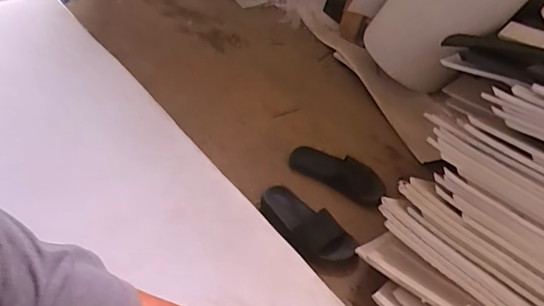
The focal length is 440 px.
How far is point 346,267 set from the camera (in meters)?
0.961

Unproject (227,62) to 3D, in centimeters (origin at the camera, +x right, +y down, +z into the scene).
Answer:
(-14.8, -30.3, 147.2)

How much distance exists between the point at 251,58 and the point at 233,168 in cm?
44.2

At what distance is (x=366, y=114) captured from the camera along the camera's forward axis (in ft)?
4.042

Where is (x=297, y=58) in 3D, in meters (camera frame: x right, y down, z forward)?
(0.085, -0.318, 1.478)

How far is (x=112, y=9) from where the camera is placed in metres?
1.577

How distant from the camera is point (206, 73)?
59.36 inches

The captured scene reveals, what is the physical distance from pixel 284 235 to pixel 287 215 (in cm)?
5.3

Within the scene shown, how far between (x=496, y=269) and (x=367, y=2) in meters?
0.896

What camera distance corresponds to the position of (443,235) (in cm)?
91.1

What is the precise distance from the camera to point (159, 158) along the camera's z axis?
46.45 inches

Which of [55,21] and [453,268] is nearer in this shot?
[453,268]

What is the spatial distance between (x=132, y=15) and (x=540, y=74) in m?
1.270

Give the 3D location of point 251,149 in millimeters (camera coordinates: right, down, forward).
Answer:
(-60, -11, 1262)

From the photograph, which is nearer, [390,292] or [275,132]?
[390,292]

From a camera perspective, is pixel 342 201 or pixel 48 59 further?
pixel 48 59

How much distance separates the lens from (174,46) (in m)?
1.517

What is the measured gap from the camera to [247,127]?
51.51 inches

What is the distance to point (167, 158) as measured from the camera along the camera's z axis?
1.169 m

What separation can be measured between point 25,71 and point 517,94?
124.0 centimetres

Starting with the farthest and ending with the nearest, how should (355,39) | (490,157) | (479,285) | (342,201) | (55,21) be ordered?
(355,39)
(55,21)
(342,201)
(490,157)
(479,285)

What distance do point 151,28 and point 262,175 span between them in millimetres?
706

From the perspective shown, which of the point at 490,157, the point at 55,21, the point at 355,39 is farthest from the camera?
the point at 355,39
